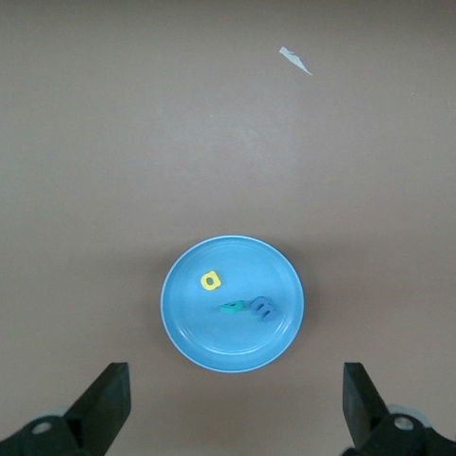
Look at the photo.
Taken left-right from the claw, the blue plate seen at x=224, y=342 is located 0.042 m left.
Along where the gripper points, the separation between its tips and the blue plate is 0.359 m.
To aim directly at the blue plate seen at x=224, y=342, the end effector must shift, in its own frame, down.
